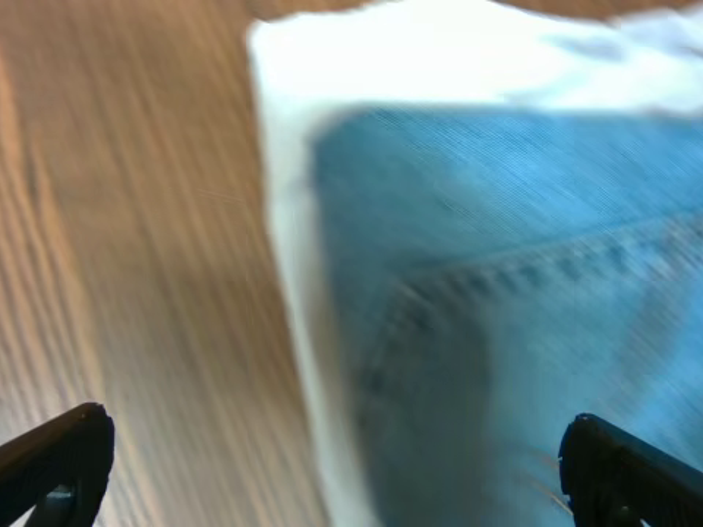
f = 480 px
Relative to the TCP, is the denim at pixel (566, 249) off to the right? Reply YES or NO.
YES.
How far forward along the gripper's pointing direction does the denim at pixel (566, 249) sit relative to the gripper's fingertips? (in cm)
12.6
